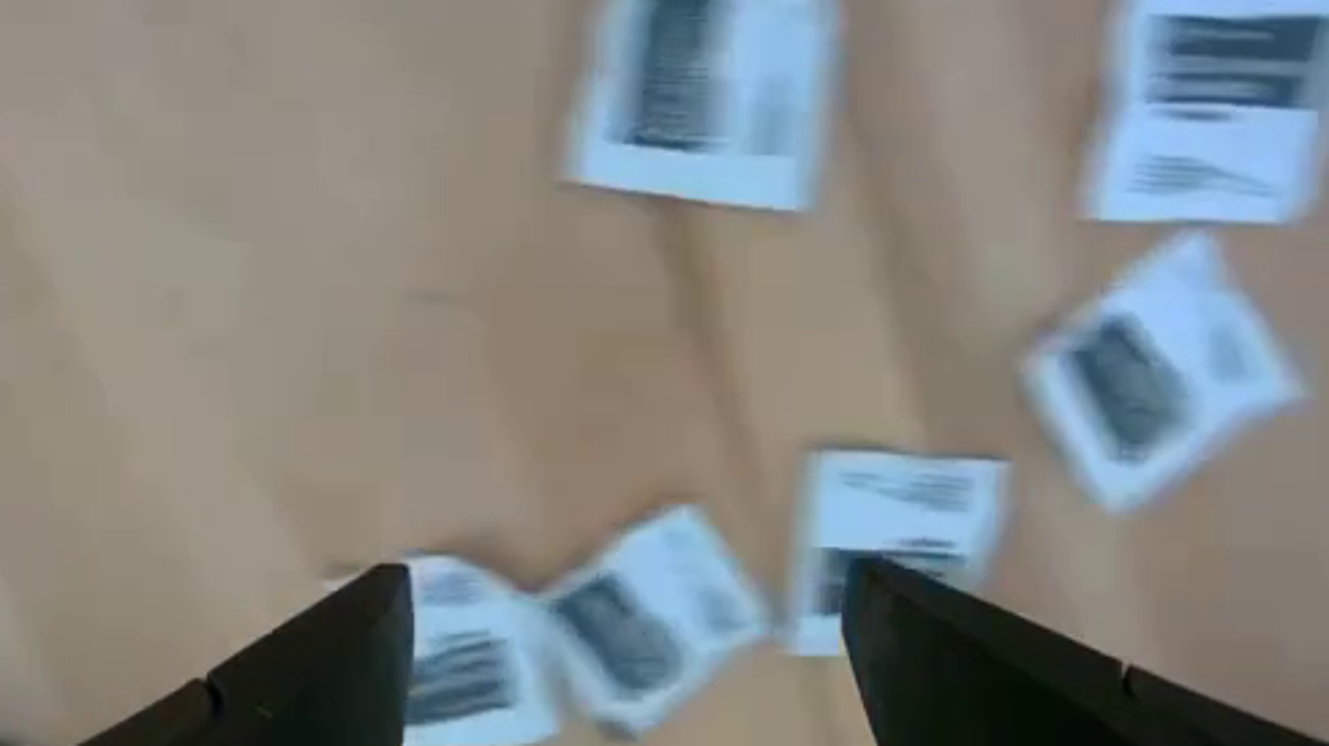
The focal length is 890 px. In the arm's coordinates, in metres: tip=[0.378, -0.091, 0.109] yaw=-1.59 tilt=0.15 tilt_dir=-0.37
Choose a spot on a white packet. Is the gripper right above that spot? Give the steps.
White packet: pixel (1237, 44)
Spot straight below the gripper: (562, 421)
Offset right in the picture ≈ 0.152 m
Offset up in the picture ≈ 0.086 m
Picture right, in the arm's axes = (cos(yaw), sin(yaw)) = (cos(-1.59), sin(-1.59)) = (-0.019, -1.000)
Picture up, in the arm's axes = (-sin(yaw), cos(yaw)) = (1.000, -0.019)
Move = offset right × picture right + offset up × picture up = 0.152 × (-0.019, -1.000) + 0.086 × (1.000, -0.019) = (0.083, -0.154) m
Target = tip + move = (0.378, -0.091) + (0.083, -0.154) = (0.461, -0.245) m
Length of the move = √(0.083² + (-0.154)²) = 0.175 m
Lined up (within 0.02 m)? 0.175 ≥ 0.02, so no
